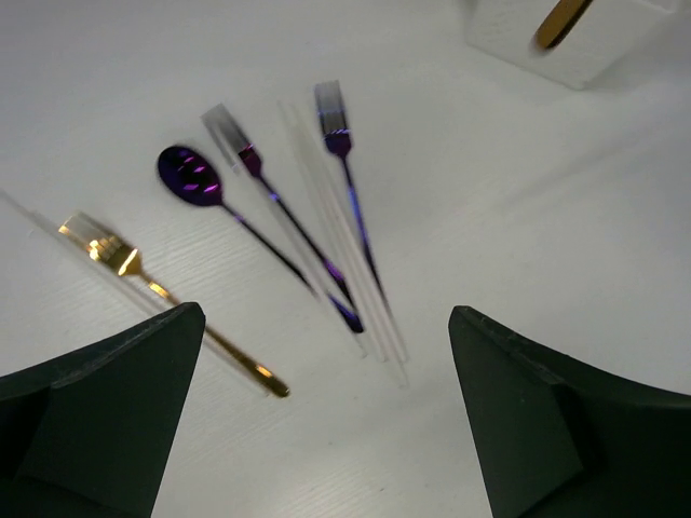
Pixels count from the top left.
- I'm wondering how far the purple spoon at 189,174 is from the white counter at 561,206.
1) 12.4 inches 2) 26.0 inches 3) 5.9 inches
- 1) 12.4 inches
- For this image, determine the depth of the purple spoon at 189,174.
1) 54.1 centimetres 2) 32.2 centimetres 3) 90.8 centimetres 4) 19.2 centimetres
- 2) 32.2 centimetres
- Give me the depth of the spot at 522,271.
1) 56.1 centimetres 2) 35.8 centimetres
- 2) 35.8 centimetres
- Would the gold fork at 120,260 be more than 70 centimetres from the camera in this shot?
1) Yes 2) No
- 2) No
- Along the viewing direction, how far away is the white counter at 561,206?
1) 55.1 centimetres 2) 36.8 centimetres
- 2) 36.8 centimetres
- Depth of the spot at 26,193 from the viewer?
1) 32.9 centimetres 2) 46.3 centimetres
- 1) 32.9 centimetres
